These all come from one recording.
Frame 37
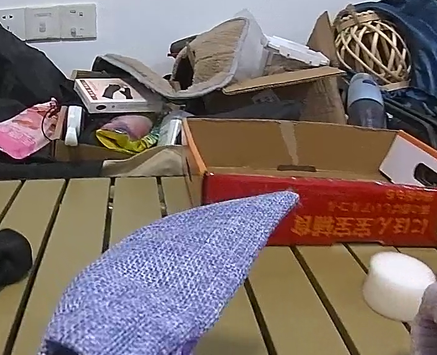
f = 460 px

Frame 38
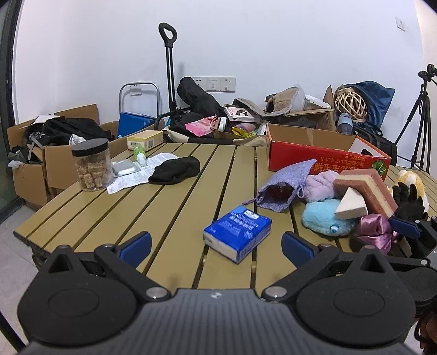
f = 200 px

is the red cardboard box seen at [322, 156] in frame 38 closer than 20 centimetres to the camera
no

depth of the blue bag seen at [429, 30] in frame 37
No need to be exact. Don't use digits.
one hundred three centimetres

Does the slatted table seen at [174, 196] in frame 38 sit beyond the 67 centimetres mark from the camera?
no

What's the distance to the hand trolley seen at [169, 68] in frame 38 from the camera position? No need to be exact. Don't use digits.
eighty-seven centimetres

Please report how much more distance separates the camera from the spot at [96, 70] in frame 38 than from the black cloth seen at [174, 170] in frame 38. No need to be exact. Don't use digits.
seventy centimetres

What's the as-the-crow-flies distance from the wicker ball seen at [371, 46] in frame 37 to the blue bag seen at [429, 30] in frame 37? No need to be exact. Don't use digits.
seventeen centimetres

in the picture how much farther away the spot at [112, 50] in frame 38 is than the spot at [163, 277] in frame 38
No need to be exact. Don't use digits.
eighty-five centimetres

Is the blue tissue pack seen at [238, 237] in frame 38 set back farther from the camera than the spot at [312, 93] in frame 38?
no

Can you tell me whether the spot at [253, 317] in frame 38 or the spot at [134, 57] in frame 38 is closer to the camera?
the spot at [253, 317] in frame 38

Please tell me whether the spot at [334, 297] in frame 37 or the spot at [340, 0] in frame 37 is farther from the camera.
the spot at [340, 0] in frame 37

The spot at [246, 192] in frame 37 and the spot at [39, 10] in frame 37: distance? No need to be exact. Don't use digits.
eighty-eight centimetres

